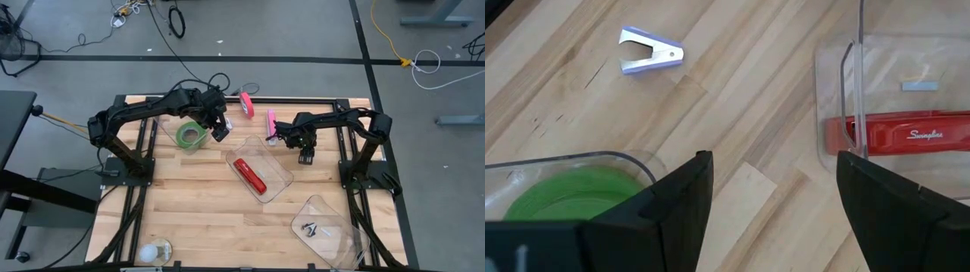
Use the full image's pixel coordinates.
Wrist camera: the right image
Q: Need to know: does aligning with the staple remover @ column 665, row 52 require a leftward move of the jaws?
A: yes
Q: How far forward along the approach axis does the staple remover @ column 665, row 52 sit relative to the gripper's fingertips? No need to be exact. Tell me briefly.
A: The staple remover @ column 665, row 52: 0.16 metres.
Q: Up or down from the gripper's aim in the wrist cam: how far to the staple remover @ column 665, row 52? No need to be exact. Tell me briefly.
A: About 0.02 metres up.
